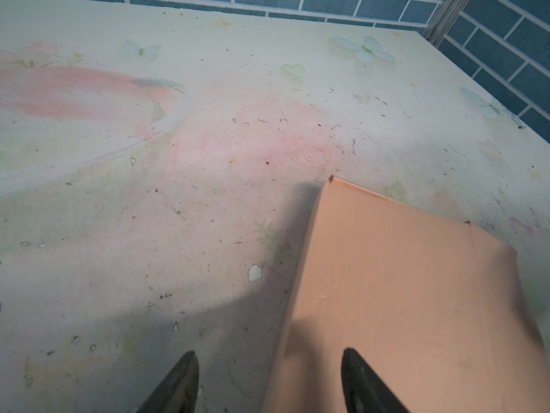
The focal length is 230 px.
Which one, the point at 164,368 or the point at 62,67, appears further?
the point at 62,67

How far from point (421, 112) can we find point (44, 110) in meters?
0.457

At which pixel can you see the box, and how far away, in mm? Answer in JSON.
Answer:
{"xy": [411, 304], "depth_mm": 129}

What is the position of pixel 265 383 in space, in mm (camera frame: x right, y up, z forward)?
(-6, -99, 131)

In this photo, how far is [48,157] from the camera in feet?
0.600

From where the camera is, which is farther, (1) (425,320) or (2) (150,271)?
(2) (150,271)

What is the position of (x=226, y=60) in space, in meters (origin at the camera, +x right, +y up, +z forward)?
(-0.065, 0.179, 0.322)

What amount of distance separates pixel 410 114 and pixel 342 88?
10.7 cm

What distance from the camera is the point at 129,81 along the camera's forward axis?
0.255 metres

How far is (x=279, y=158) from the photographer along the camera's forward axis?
0.240m

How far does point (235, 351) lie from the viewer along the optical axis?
0.136 meters

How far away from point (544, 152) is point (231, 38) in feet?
1.681

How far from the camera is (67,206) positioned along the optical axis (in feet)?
0.538

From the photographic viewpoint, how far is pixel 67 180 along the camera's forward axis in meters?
0.175

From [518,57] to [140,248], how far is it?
2.365 feet

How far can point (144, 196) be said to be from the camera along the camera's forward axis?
0.597 ft

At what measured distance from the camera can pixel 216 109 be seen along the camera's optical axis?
10.26 inches

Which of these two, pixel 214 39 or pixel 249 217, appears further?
pixel 214 39
